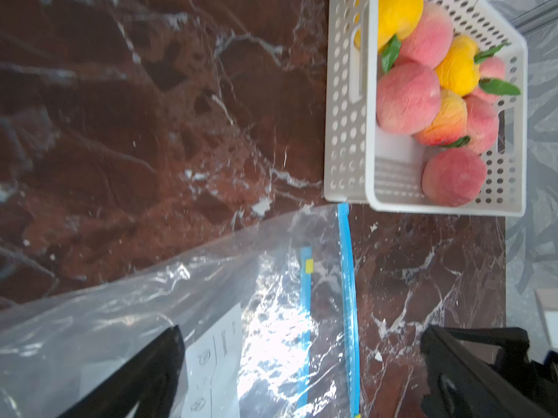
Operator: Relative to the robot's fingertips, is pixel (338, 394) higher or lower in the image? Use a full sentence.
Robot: In the image, pixel (338, 394) appears lower than the robot's fingertips.
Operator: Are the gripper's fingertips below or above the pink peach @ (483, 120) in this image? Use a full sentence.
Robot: The gripper's fingertips appear below the pink peach @ (483, 120) in the image.
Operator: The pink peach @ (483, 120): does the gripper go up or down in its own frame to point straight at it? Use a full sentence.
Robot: In the gripper's frame, the vertical direction toward the pink peach @ (483, 120) is up.
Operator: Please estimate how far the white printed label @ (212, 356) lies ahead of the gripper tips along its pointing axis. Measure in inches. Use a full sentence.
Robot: The forward offset of the white printed label @ (212, 356) from the gripper's fingertips along the gripper's pointing direction is 2.7 in.
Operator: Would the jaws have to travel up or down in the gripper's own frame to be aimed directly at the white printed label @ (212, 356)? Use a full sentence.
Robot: To aim directly at the white printed label @ (212, 356), the end effector must shift, in its own frame, down.
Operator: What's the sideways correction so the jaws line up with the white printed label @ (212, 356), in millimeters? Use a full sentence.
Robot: Measured left/right from the fingertips, the white printed label @ (212, 356) sits 80 mm to the left.
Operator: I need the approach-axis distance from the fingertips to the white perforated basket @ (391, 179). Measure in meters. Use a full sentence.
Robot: Looking down the gripper's axis, the fingertips are behind the white perforated basket @ (391, 179) by 0.248 m.
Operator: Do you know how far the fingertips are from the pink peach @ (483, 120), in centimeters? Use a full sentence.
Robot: The pink peach @ (483, 120) is located 38.5 cm from the end effector's fingertips.
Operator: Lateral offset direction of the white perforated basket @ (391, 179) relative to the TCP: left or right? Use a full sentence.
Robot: From the hand's current position, the white perforated basket @ (391, 179) is to the right.
